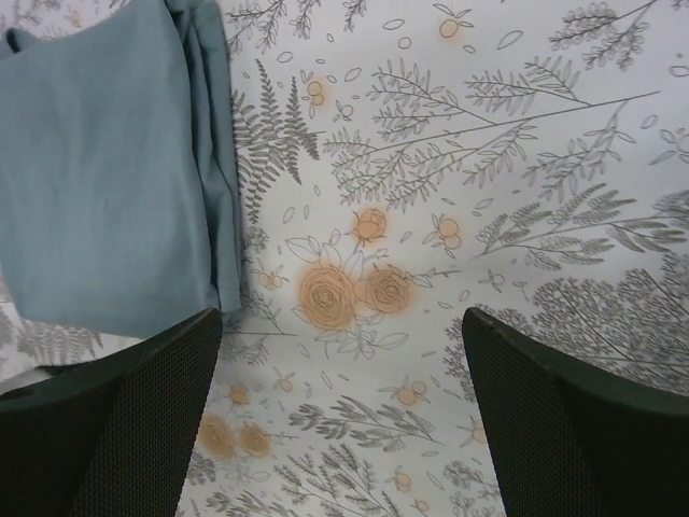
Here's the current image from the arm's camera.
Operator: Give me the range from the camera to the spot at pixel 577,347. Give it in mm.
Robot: about 209 millimetres
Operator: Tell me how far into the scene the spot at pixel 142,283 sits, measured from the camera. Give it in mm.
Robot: about 296 millimetres
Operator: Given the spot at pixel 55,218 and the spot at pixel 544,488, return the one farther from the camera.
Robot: the spot at pixel 55,218
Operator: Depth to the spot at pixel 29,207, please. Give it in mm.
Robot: about 366 millimetres
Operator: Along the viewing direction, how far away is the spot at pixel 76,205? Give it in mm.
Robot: about 329 millimetres
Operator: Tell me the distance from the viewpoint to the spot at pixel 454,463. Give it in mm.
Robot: about 253 millimetres
